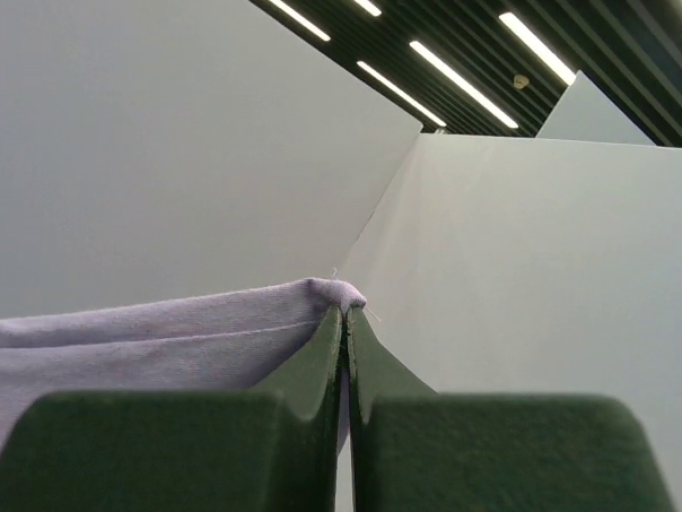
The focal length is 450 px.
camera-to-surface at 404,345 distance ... 23 inches
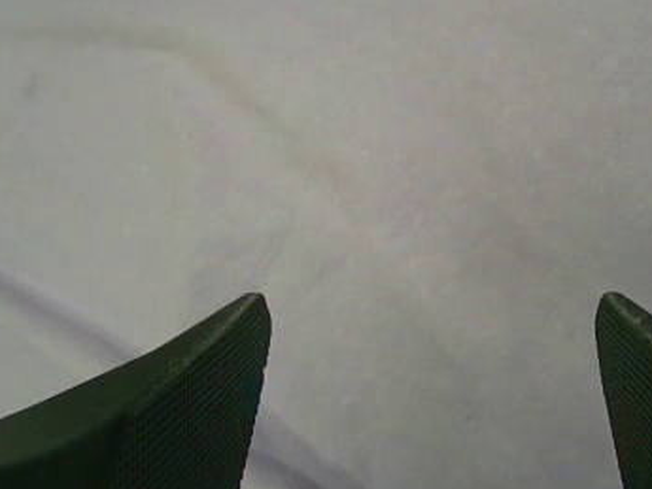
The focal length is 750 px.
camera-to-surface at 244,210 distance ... 10 inches
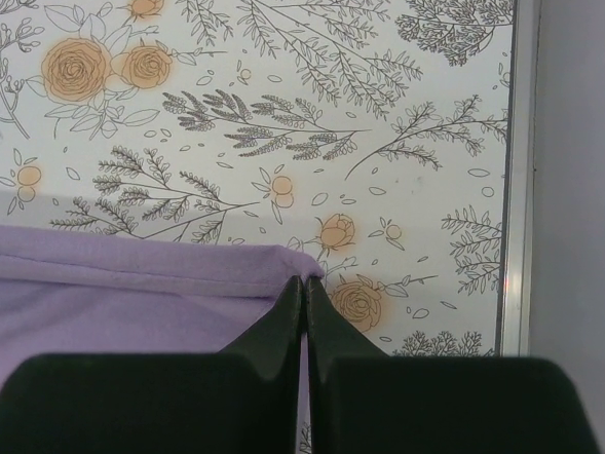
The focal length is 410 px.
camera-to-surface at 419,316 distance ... 8 inches
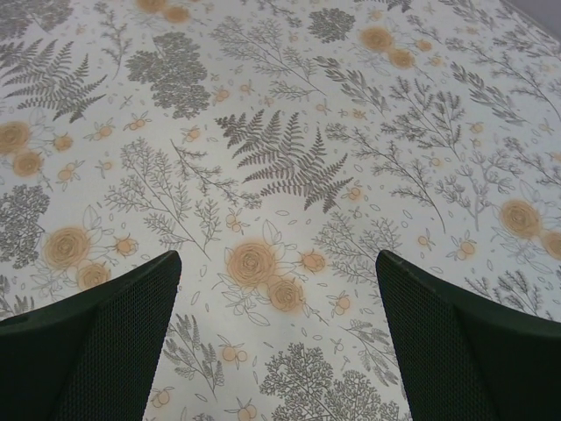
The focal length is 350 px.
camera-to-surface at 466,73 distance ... 16 inches
